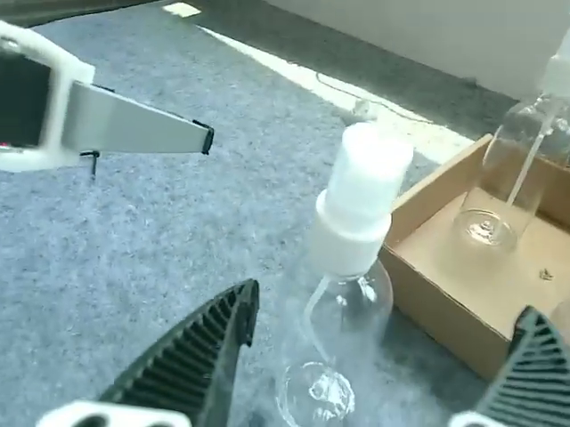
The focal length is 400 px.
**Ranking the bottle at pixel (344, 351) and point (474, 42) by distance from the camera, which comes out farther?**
point (474, 42)

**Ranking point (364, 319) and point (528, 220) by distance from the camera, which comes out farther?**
point (528, 220)

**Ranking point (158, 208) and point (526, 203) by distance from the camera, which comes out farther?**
point (158, 208)

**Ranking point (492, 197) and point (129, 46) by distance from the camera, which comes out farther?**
point (129, 46)

